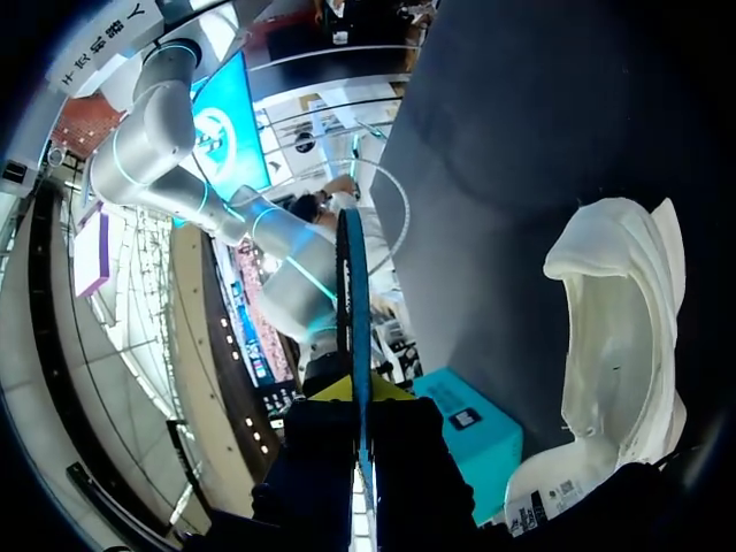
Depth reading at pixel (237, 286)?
573.3 centimeters.
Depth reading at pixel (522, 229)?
23.8 centimeters.
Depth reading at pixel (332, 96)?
156.3 centimeters.
